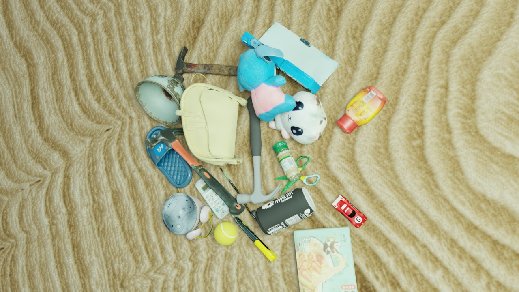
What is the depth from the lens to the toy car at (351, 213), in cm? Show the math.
Opposite edges: (335, 199), (362, 223)
Physical size parallel to the image plane ≈ 9.5 cm
Size in pixels = √((362 − 335)² + (223 − 199)²) = 36 px
Focal length ≈ 370 px
Depth = focal length × physical size ÷ size in pixels = 370 × 9.5 ÷ 36 = 97.6 cm
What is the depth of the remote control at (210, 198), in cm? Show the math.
Opposite edges: (199, 179), (225, 215)
Physical size parallel to the image plane ≈ 13.1 cm
Size in pixels = √((225 − 199)² + (215 − 179)²) = 44 px
Depth = focal length × physical size ÷ size in pixels = 370 × 13.1 ÷ 44 = 110.2 cm
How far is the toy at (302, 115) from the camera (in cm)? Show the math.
Opposite edges: (319, 99), (283, 138)
Physical size parallel to the image plane ≈ 14.2 cm
Size in pixels = √((319 − 283)² + (138 − 99)²) = 53 px
Depth = focal length × physical size ÷ size in pixels = 370 × 14.2 ÷ 53 = 99.1 cm
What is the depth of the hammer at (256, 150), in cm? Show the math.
Opposite edges: (250, 96), (239, 203)
Physical size parallel to the image plane ≈ 30.2 cm
Size in pixels = √((250 − 239)² + (203 − 96)²) = 108 px
Depth = focal length × physical size ÷ size in pixels = 370 × 30.2 ÷ 108 = 103.5 cm
